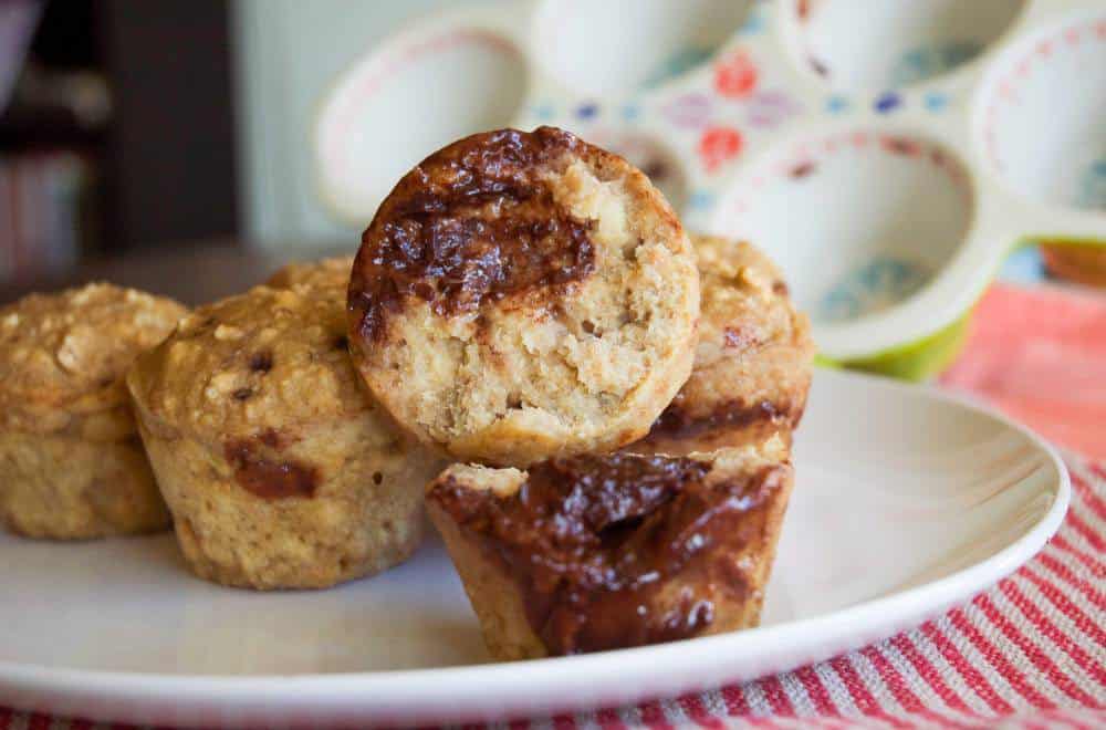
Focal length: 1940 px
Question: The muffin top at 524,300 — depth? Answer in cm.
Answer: The depth is 38 centimeters.

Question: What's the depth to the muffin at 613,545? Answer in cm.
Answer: The depth is 34 centimeters.

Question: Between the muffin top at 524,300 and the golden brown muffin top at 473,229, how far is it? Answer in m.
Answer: Approximately 0.02 meters.

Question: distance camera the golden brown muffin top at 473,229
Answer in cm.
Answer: About 38 centimeters.

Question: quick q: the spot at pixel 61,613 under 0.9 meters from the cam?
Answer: yes

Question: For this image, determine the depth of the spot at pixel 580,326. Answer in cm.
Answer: About 38 centimeters from the camera.

